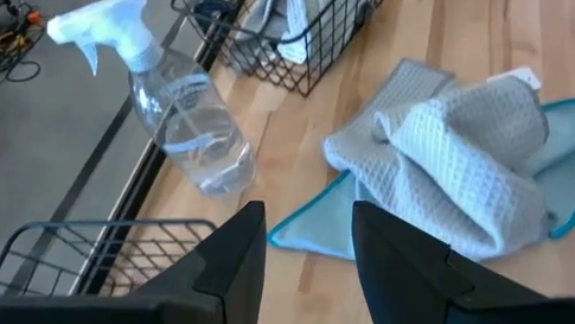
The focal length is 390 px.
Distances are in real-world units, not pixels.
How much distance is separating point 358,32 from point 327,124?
16.8cm

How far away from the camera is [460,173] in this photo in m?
0.310

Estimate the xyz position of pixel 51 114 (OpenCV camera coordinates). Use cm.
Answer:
(-127.4, -25.6, 200.9)

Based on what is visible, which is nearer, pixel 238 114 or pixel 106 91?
pixel 238 114

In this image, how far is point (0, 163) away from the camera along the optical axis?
1912mm

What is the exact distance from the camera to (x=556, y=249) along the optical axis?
354 mm

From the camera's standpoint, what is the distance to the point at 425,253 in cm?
7.4

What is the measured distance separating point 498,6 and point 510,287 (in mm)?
570

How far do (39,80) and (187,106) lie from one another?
2333mm

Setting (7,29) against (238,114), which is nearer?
(238,114)

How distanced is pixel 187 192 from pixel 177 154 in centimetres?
11.0

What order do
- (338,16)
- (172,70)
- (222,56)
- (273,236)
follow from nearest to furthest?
(172,70) → (273,236) → (338,16) → (222,56)

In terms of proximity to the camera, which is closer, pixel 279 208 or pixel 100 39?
pixel 100 39

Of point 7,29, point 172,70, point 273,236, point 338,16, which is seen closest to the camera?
point 172,70

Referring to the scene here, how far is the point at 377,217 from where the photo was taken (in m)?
0.093

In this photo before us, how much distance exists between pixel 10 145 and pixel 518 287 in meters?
2.429

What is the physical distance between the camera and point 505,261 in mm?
360

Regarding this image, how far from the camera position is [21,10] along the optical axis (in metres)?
2.605

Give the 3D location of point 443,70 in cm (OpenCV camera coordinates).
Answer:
(19.6, -11.5, 48.4)

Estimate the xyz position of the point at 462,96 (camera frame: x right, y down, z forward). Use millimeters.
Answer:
(146, -54, 322)

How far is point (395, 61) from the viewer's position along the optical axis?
0.516 metres

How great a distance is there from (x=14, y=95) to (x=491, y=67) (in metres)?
2.539

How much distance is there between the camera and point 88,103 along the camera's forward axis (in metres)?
1.982
